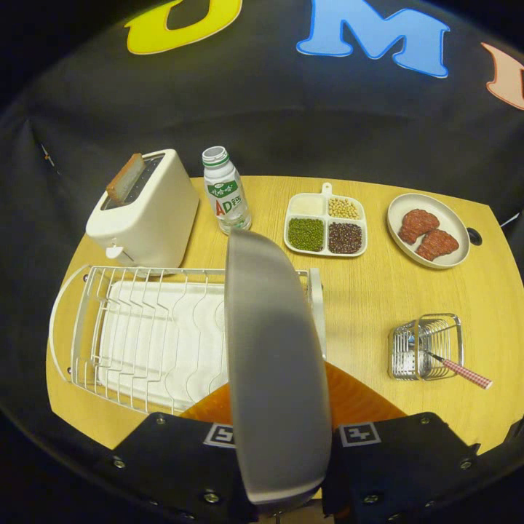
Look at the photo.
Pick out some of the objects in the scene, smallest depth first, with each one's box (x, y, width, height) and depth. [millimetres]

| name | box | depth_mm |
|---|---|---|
| bread slice | [106, 153, 39, 52] | 269 |
| white toaster | [86, 149, 114, 119] | 293 |
| white dish rack | [49, 266, 277, 148] | 324 |
| white plastic bottle | [202, 146, 50, 88] | 337 |
| brown meat patty | [416, 229, 43, 32] | 444 |
| brown meat patty | [398, 209, 42, 36] | 469 |
| white divided plate | [386, 193, 84, 76] | 480 |

